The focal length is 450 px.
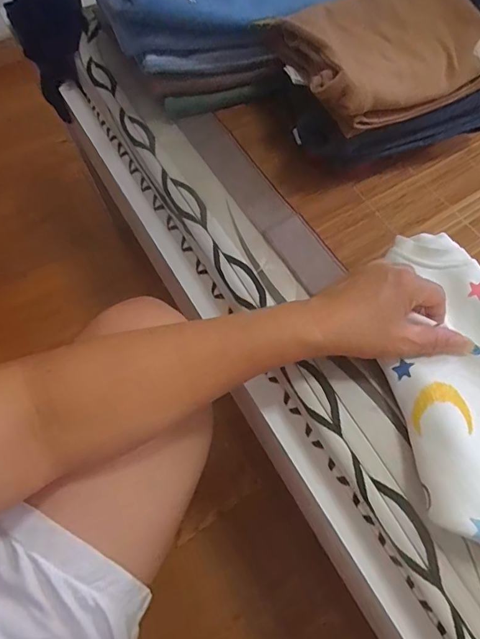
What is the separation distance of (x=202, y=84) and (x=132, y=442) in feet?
1.288

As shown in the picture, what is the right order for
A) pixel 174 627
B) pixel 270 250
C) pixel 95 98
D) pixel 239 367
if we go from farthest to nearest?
pixel 174 627, pixel 95 98, pixel 270 250, pixel 239 367

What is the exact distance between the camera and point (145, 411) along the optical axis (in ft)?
1.054

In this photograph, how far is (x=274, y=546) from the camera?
0.739 m

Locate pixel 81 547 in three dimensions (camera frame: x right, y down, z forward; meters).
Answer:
(-0.117, 0.169, 0.365)

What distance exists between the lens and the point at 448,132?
455 mm

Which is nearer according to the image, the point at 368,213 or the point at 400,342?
the point at 400,342

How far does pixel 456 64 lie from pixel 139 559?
0.545 m

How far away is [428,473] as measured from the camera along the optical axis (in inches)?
12.74

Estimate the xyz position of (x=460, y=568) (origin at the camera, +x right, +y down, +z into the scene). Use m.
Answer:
(0.159, 0.176, 0.325)

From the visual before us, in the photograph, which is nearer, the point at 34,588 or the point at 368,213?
the point at 34,588

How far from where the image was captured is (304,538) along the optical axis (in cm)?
73.8

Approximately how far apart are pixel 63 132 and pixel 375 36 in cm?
91.5

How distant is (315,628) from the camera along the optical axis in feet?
2.299

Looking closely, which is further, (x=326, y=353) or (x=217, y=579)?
(x=217, y=579)

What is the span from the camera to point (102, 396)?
30.8 centimetres

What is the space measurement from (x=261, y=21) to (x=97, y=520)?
1.641 feet

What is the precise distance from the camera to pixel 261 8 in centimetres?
44.7

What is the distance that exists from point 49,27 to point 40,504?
54.2 cm

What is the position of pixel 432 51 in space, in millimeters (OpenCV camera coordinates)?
(190, -265, 401)

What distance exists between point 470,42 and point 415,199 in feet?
0.521

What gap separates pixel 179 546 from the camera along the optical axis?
745mm

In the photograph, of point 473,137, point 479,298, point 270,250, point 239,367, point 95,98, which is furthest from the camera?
point 95,98
